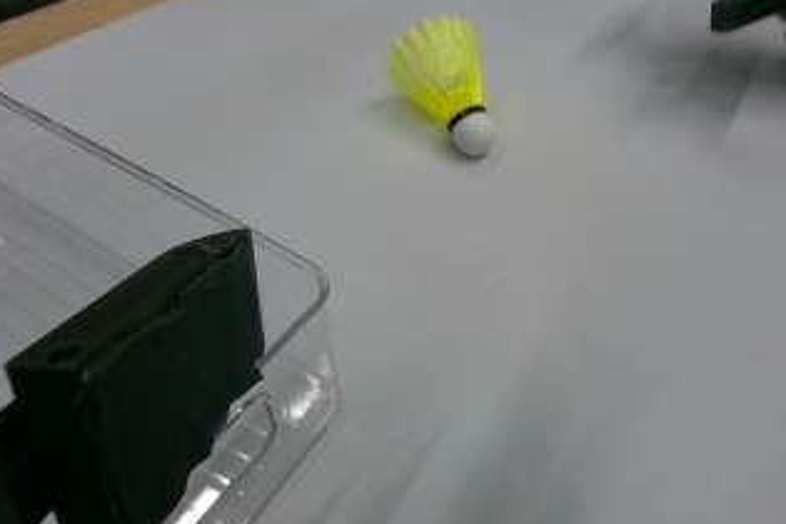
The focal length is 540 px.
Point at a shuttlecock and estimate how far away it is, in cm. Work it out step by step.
Pixel: (435, 53)
Edges: (404, 97), (480, 82)
Size in the image = √((480 - 404)² + (97 - 82)²) = 77 px
Real size ≈ 4.9 cm
Depth = focal length × real size / size in the image = 540 × 4.9 / 77 = 34.4 cm
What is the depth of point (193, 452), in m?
0.07
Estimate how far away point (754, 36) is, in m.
0.51
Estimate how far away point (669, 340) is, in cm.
26.2
